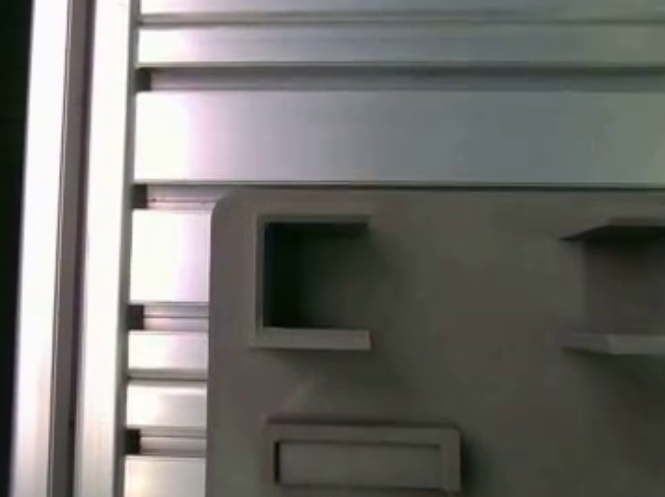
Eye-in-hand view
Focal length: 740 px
Q: Find the real distance, not the image one, between the surface at (330, 164) and the surface at (27, 419). No need to be exact. Say it as you would aloud.
A: Thirteen centimetres.
Q: Say whether the surface at (518, 131) is located less than 15 centimetres from the camera that shot this. (Y/N)
A: N.
Q: Give the depth of the surface at (27, 419) relative to the camera. No need to be exact. Say it as you would aloud.
A: Twenty-three centimetres.
Q: Determine whether the surface at (330, 164) is positioned at a distance of less than 10 centimetres from the camera. (Y/N)
A: N.
Q: Looking at this photo, what's the depth of the surface at (196, 442)? No need to be exact. Say it as you would aloud.
A: Twenty-three centimetres.
Q: What distance is there between the surface at (628, 127) and the surface at (196, 442)? No need to be exact. Say it as you would aloud.
A: Seventeen centimetres.
Q: How far into the scene is the surface at (522, 252), counting from the camera? No need to be exact. Say it as you would aloud.
A: Twenty-three centimetres.
